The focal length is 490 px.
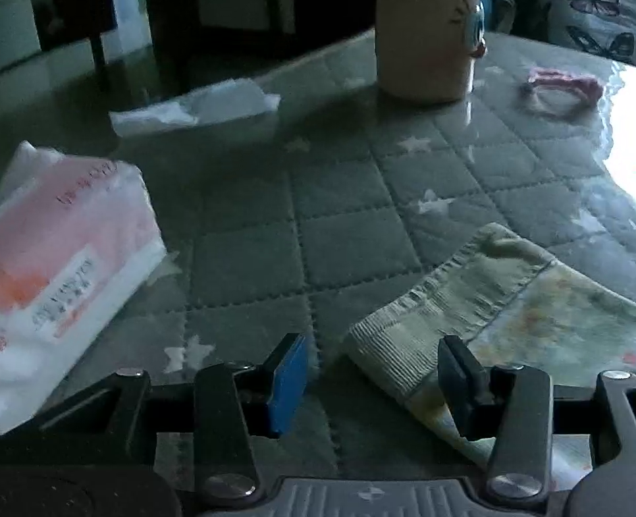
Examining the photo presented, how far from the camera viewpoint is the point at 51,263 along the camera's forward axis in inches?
6.74

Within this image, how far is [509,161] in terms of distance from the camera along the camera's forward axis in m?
0.297

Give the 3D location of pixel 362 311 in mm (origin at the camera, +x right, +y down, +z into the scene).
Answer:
(19, 23, 209)

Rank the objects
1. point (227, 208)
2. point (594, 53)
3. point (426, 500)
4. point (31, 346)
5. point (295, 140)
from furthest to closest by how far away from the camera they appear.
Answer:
point (594, 53), point (295, 140), point (227, 208), point (31, 346), point (426, 500)

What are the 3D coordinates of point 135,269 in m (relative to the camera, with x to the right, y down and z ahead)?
(-0.087, 0.006, 0.221)

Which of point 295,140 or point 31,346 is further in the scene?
point 295,140

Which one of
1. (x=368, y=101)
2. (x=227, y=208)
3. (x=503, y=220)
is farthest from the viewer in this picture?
(x=368, y=101)

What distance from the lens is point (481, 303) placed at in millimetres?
195

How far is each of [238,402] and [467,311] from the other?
4.99 inches

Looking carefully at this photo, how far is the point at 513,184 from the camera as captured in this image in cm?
27.5

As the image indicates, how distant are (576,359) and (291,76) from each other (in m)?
0.366

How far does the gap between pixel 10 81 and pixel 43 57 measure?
1.759 ft

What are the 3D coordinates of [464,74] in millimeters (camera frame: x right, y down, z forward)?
(116, -147, 360)

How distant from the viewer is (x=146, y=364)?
193 mm

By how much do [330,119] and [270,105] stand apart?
5.8 centimetres

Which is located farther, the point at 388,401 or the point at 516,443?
the point at 388,401

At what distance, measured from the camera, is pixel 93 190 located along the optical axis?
0.627ft

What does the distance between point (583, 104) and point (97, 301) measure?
0.398 meters

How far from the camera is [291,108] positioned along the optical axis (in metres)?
0.379

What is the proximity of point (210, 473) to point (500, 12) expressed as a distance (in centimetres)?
171.7

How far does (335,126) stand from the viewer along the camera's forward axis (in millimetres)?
348

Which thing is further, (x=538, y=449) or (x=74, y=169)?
(x=74, y=169)

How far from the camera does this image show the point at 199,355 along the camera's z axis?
19.6 centimetres
